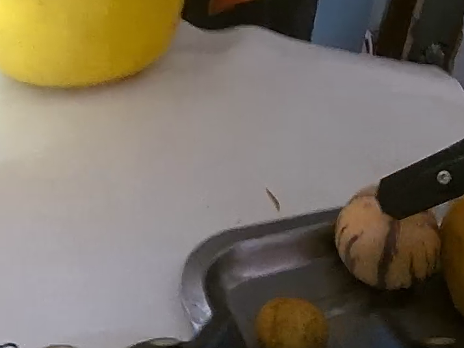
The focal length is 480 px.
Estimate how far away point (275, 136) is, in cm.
32.9
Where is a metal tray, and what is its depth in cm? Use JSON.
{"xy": [240, 268], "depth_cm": 22.1}
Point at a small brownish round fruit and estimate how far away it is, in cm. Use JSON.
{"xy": [291, 326], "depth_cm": 18.2}
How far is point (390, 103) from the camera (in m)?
0.41
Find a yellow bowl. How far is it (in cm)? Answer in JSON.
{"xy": [96, 30], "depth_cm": 28.6}
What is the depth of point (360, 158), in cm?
32.7
